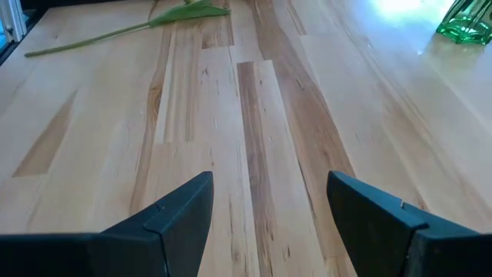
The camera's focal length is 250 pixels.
Query: If a box is put right beside the stem located at (57,49) on its left-hand side in the picture, is it horizontally closer to the green vase located at (465,26) than the stem located at (57,49) is? Return JSON.
Result: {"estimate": "no"}
Query: Is the strip of image to the left of the green vase located at (465,26) wider than the strip to its right? Return JSON.
Result: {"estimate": "yes"}
